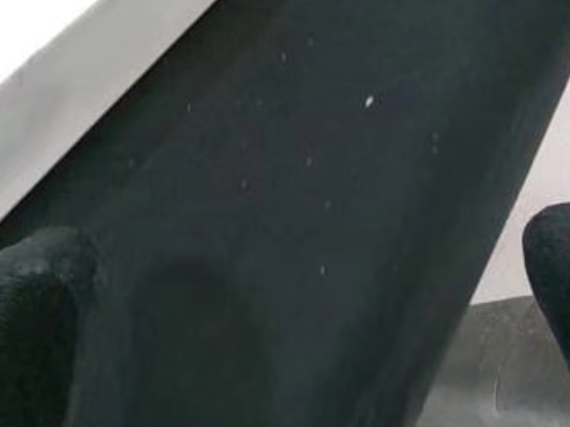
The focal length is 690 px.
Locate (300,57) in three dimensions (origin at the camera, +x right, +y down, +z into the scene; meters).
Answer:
(0.004, -0.042, 0.182)

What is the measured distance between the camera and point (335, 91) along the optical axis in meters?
0.18

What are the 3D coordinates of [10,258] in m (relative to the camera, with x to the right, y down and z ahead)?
(-0.035, 0.006, 0.087)

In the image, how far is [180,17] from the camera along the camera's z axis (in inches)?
6.27

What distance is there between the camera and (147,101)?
16.5 cm

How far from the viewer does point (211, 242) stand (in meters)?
0.15

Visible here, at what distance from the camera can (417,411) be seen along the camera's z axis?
0.506 ft

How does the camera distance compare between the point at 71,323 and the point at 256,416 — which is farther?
the point at 256,416

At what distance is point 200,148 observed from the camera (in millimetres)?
163

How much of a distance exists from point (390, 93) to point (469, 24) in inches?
1.43

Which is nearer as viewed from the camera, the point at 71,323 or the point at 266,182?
the point at 71,323

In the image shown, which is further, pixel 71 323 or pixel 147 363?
pixel 147 363

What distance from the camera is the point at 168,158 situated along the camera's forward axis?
160 mm

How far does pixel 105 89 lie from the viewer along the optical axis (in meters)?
0.15

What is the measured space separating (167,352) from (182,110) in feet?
0.19

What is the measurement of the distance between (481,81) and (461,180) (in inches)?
1.37

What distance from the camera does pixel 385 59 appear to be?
0.19 metres

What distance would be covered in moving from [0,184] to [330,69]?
0.296ft

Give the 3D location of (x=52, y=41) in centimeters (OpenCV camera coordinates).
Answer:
(-4.1, -3.1, 12.0)

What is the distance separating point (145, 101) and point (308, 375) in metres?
0.07
